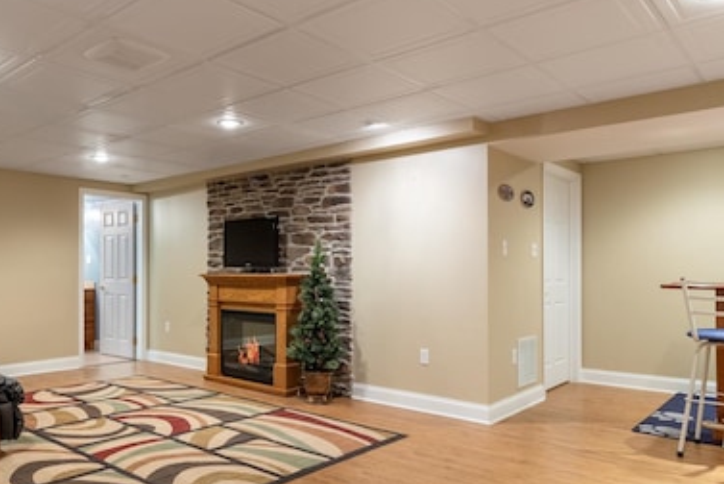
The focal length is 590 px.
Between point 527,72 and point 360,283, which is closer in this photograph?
point 527,72

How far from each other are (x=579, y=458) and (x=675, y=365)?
271 centimetres

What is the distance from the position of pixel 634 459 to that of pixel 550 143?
7.46 ft

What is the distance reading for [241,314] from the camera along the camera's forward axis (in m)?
5.87

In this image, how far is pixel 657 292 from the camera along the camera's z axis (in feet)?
19.8

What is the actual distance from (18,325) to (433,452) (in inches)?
189

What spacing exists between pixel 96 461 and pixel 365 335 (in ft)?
8.57

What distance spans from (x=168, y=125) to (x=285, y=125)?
0.89m

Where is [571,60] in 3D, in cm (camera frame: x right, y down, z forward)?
(108, -94, 334)

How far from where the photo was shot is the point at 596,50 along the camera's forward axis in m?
3.21

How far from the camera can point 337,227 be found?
5.47 metres

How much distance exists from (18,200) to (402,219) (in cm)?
423

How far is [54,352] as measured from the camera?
20.6 feet

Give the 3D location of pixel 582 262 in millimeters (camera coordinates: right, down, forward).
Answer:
(2281, 241, 6477)

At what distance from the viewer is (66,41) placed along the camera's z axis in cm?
277

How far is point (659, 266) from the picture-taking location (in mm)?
6053

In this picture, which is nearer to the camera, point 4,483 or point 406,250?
point 4,483

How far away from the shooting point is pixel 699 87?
3815 millimetres

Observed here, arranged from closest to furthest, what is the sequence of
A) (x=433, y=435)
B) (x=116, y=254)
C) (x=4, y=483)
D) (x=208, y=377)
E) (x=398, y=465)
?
1. (x=4, y=483)
2. (x=398, y=465)
3. (x=433, y=435)
4. (x=208, y=377)
5. (x=116, y=254)

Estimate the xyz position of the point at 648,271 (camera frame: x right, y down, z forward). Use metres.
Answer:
(2.77, 0.32, 6.11)

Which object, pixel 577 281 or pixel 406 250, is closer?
pixel 406 250

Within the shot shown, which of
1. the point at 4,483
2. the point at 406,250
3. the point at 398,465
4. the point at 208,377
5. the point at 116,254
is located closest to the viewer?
the point at 4,483

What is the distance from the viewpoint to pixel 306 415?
4.52 meters
